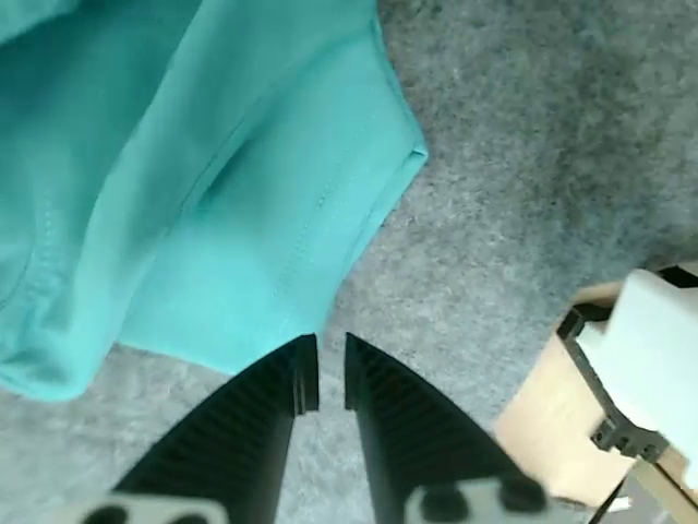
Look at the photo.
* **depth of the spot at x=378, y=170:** 161 millimeters
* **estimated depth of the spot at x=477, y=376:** 225 millimeters
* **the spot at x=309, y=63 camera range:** 143 millimeters
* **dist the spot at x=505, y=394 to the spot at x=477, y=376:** 22 millimeters
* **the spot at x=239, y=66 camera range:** 139 millimeters
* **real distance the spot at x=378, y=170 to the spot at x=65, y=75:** 92 millimeters
